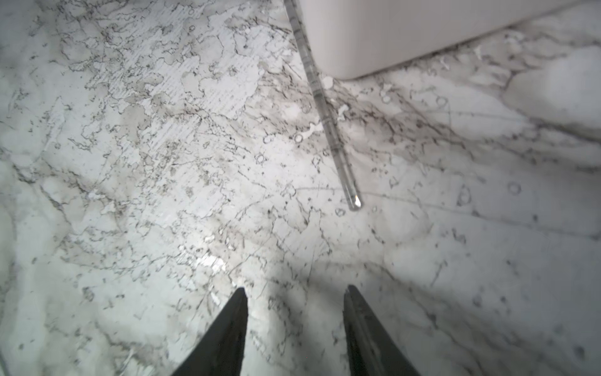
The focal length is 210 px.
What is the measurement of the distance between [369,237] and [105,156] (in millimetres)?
192

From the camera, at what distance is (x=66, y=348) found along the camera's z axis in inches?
5.18

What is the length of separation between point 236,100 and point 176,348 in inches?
5.71

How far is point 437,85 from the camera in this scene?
0.120 m

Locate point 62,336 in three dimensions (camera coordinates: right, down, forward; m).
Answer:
(-0.146, 0.093, 0.134)

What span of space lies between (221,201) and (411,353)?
4.81 inches

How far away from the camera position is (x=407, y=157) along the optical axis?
0.115 metres

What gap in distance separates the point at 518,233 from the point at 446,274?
37mm

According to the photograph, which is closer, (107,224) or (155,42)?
(107,224)

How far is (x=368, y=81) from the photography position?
0.422 ft

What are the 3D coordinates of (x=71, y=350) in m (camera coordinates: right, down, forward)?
(-0.137, 0.099, 0.131)

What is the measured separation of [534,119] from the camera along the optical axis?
0.351 feet

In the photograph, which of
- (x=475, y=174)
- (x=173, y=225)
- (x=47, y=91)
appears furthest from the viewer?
(x=47, y=91)

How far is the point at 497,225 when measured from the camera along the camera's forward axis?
101mm

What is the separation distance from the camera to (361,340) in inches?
2.80

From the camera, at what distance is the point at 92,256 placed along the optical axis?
142mm

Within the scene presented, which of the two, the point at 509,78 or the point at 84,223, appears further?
the point at 84,223

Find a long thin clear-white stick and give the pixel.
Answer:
(328, 121)
